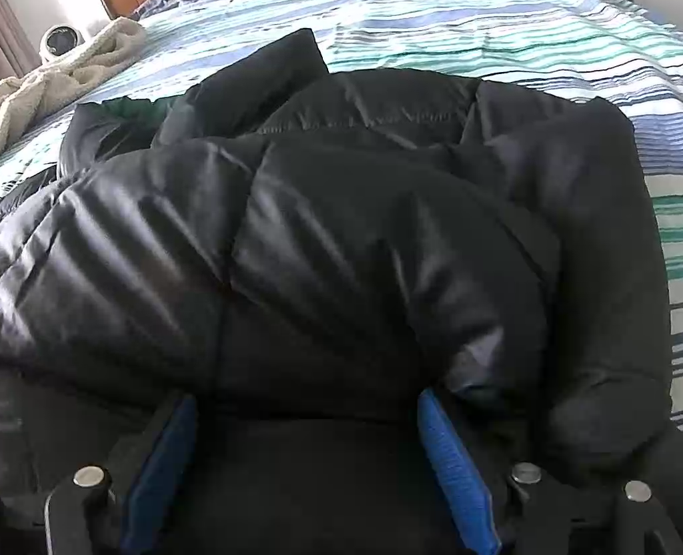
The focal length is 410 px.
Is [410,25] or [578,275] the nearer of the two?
[578,275]

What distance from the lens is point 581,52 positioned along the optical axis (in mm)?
257

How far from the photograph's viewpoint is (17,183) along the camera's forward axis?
35.0 centimetres

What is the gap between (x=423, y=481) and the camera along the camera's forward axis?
8.9 cm

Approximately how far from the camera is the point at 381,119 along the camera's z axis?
184 mm

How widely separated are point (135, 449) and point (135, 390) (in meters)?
0.03

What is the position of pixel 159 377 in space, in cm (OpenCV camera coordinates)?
(-4.8, 2.7, 10.0)

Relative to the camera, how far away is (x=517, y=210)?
10.4 centimetres

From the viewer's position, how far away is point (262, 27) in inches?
21.05

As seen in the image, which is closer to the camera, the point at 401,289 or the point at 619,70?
the point at 401,289

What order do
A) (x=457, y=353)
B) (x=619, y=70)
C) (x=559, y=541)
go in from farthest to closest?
(x=619, y=70) > (x=457, y=353) > (x=559, y=541)

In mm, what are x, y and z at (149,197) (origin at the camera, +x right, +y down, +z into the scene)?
(-54, -23, 106)

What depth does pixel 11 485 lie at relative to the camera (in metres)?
0.08

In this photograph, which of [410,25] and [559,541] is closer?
[559,541]

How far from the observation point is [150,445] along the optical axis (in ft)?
0.25

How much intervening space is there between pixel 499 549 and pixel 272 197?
0.09 meters

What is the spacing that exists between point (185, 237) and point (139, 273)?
0.02 m

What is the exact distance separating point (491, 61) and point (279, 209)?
26.8 cm

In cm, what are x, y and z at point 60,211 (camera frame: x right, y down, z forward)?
(-9.2, -2.2, 11.1)

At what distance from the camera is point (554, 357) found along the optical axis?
0.10 metres

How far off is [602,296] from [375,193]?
0.07 metres

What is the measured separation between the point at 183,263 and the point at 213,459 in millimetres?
51

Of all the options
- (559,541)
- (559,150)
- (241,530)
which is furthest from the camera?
(559,150)
